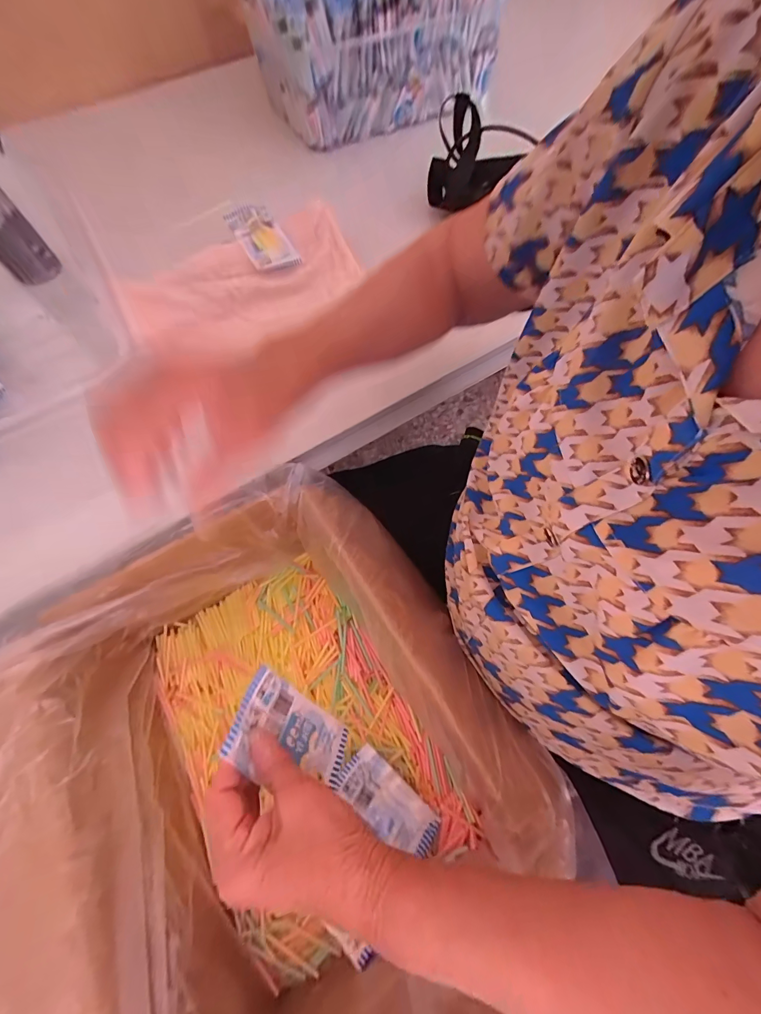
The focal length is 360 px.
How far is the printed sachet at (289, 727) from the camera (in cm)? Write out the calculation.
Edge pixels: (236, 712), (341, 765)
True span: about 9.0 cm
Span in the image = sqrt((341 - 236)^2 + (765 - 712)^2) = 118 px
Distance from the camera = focal length * true span / span in the image = 360 * 9.0 / 118 = 27.5 cm
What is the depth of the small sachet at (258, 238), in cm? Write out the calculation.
Edge pixels: (238, 206), (283, 270)
True span: about 10.7 cm
Span in the image = sqrt((283 - 238)^2 + (270 - 206)^2) = 78 px
Distance from the camera = focal length * true span / span in the image = 360 * 10.7 / 78 = 49.4 cm
